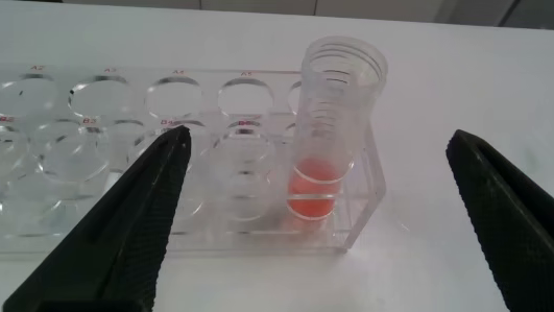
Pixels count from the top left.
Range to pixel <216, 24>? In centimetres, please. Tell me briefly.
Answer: The z-distance from the camera to pixel <216, 24> is 33.0 cm.
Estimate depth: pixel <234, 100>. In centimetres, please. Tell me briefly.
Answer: The depth of pixel <234, 100> is 17.7 cm.
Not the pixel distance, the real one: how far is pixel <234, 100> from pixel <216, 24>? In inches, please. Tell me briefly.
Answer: The actual distance between pixel <234, 100> and pixel <216, 24> is close to 7.3 in.
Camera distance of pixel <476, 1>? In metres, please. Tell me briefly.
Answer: The distance from the camera to pixel <476, 1> is 1.029 m.
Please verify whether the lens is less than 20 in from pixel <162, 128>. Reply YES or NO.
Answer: YES
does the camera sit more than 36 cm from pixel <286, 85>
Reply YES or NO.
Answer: NO
